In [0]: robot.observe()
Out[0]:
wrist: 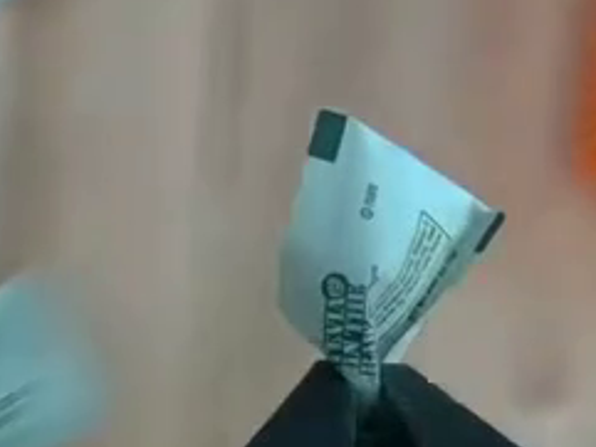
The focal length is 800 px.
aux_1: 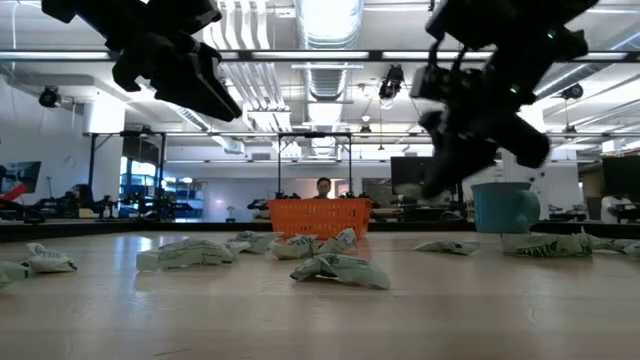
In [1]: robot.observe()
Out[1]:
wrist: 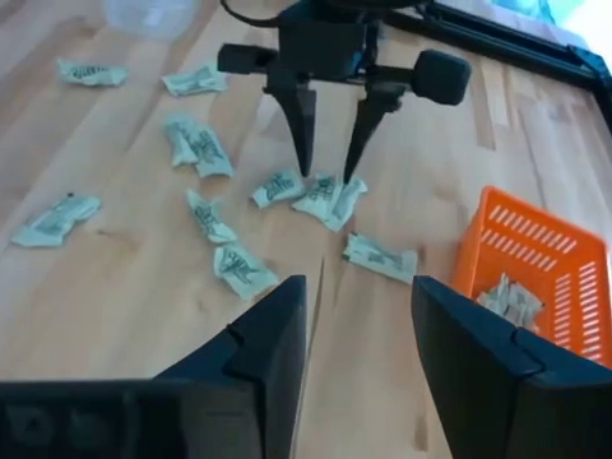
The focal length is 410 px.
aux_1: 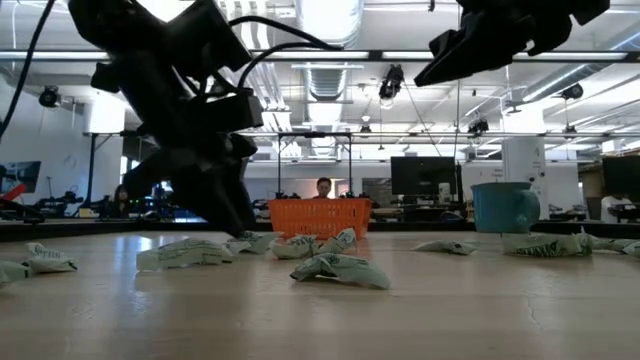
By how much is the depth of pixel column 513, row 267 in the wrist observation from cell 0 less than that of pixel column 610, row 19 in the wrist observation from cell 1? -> 118.5 inches
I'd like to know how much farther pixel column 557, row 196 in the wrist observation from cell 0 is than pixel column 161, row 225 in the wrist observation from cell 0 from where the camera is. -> 1.5 inches
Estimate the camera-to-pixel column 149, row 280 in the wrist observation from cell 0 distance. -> 6.4 inches
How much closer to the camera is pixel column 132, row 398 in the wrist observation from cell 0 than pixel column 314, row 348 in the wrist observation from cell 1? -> 5.2 inches
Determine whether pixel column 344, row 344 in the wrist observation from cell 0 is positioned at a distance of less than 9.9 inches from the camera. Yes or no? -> yes
